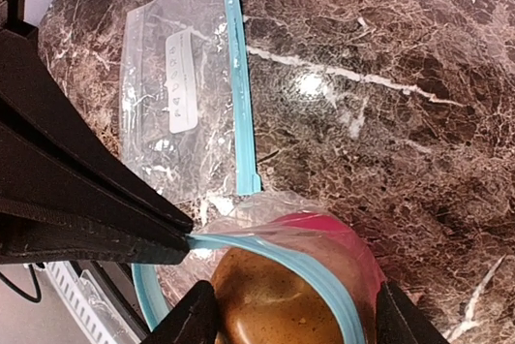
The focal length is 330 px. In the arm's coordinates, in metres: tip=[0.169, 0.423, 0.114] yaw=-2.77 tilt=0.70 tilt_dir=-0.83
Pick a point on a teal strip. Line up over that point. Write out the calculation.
Teal strip: at (248, 178)
Going straight down, the gripper lands at: (297, 299)
Offset right in the image ≈ -0.067 m
Offset up in the image ≈ 0.044 m
Image right, in the arm's axes = (cos(yaw), sin(yaw)) = (cos(-2.77), sin(-2.77)) = (-0.932, -0.363)
Image up, in the arm's axes = (-sin(yaw), cos(yaw)) = (0.363, -0.932)
Move = offset right × image right + offset up × image up = -0.067 × (-0.932, -0.363) + 0.044 × (0.363, -0.932) = (0.078, -0.017) m
Goal = tip + move = (0.169, 0.423) + (0.078, -0.017) = (0.247, 0.406) m
Length of the move = √(0.078² + (-0.017)²) = 0.080 m
Lined up before the move (within 0.02 m)? 0.080 ≥ 0.02, so no
